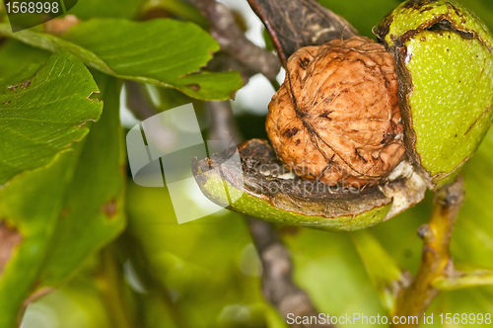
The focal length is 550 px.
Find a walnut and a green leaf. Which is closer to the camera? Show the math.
Walnut: at (338, 114), depth: about 12.9 cm
Green leaf: at (91, 194), depth: about 15.5 cm
Depths: 12.9 < 15.5
Closer to the camera: walnut
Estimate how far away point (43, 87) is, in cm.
11.9
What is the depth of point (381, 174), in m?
0.133
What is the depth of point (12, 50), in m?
0.150
